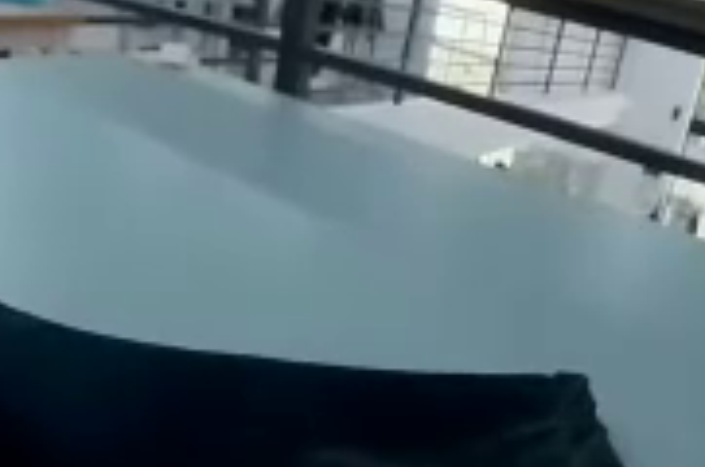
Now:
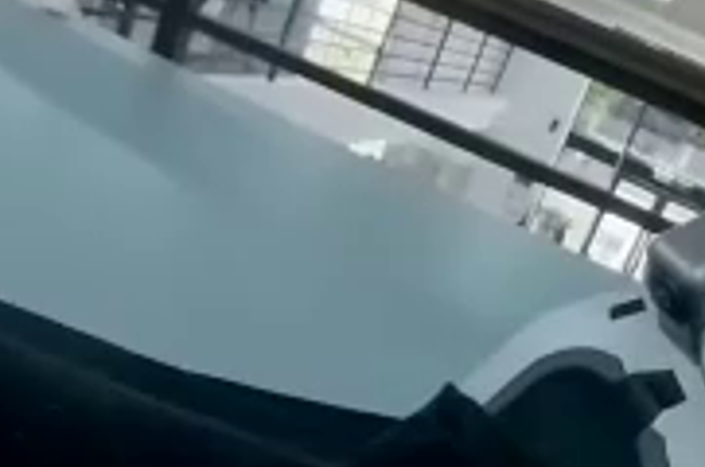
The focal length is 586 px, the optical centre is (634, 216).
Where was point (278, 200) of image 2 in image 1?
[409, 220]
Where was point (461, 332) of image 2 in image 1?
[596, 325]
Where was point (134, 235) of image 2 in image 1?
[266, 272]
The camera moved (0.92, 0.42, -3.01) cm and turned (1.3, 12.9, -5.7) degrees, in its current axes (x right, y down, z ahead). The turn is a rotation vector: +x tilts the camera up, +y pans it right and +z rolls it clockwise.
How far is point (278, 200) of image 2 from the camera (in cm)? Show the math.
Match in image 1: (409, 220)
Lens distortion: too large to triangulate
Depth by eye ≈ 47.6 cm
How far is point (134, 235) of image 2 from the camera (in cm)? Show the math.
Match in image 1: (266, 272)
Lens distortion: too large to triangulate
Depth by eye ≈ 31.8 cm
